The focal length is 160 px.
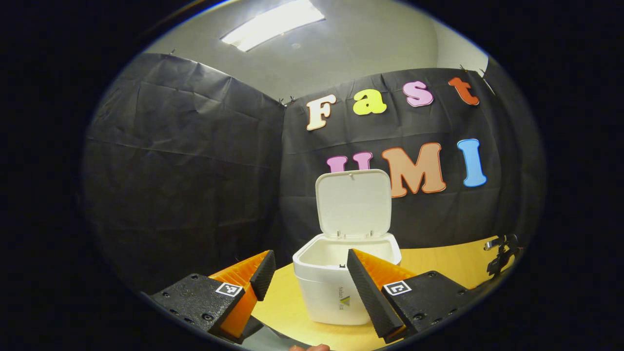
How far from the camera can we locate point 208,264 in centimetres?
52.4

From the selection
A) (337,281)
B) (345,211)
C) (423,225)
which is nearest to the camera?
(337,281)

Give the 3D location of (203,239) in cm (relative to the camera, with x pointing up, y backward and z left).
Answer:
(-33.7, -54.7, 52.1)

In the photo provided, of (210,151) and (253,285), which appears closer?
(253,285)

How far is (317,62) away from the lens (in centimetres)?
152.1

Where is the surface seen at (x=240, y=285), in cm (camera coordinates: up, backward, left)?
(-8.1, -6.9, 4.7)

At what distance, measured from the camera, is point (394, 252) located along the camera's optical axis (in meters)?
0.25

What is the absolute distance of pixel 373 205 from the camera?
1.163 ft

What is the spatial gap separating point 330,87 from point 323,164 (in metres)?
0.71

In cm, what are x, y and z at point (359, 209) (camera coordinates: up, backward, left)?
(-9.3, -36.9, -12.0)

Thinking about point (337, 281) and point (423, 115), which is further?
point (423, 115)

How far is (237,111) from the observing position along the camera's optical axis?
0.79m

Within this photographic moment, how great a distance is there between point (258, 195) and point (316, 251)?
69.3 centimetres

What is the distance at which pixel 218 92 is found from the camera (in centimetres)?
64.4

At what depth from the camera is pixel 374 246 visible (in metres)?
0.34

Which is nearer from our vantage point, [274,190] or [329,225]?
[329,225]

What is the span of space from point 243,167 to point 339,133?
0.65 meters

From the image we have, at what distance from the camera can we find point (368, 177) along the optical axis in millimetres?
355

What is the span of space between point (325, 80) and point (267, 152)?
1.46 meters

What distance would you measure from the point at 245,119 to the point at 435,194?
1215 mm

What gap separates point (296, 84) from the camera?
1.84 metres

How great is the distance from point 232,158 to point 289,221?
0.69 meters

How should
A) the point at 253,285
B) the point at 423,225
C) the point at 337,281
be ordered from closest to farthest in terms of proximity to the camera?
the point at 253,285, the point at 337,281, the point at 423,225
